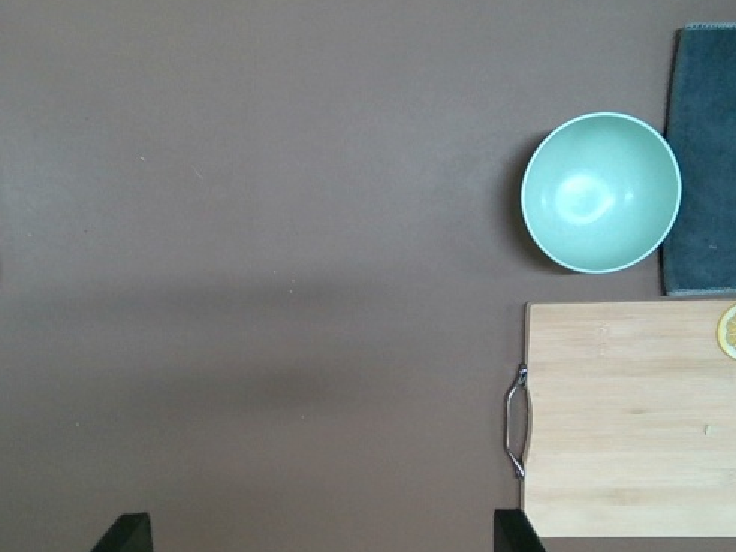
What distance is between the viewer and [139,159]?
55.1 cm

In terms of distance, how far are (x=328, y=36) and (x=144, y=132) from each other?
193mm

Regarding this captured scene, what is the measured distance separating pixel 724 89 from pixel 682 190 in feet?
0.31

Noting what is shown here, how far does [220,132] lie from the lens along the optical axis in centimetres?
54.6

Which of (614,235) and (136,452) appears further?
(136,452)

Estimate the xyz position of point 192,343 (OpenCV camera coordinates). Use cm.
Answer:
(-17.3, 6.7, 56.7)

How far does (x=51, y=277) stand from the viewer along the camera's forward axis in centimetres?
56.4

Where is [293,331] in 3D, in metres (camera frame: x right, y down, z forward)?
(-0.072, 0.054, 0.563)

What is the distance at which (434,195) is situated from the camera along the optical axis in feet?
1.79

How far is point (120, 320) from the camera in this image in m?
0.57

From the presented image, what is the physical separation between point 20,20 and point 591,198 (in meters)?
0.55

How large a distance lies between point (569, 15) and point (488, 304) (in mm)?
269

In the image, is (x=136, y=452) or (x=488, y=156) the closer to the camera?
(x=488, y=156)

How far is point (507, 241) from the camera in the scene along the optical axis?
550 millimetres

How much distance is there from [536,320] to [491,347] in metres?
0.05

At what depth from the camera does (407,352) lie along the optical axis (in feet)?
1.84

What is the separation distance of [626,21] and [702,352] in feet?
1.02

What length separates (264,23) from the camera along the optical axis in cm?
53.6

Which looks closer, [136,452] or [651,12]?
[651,12]

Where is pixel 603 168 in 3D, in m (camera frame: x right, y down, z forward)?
(0.212, -0.096, 0.527)

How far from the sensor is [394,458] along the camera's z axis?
57.3 cm
